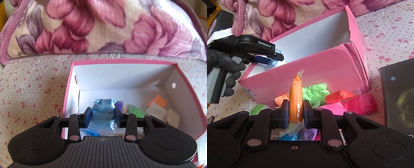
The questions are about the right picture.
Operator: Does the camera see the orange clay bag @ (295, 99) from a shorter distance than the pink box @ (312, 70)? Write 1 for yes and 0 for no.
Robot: 1
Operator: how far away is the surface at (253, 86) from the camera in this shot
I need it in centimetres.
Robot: 29.4 cm.
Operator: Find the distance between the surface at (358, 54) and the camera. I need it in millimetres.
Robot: 182 mm.
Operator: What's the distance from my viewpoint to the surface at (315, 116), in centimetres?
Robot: 9.9 cm.
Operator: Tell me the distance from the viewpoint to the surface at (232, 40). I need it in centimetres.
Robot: 20.8 cm.
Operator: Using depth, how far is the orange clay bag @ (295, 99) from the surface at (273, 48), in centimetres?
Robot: 17.7 cm.
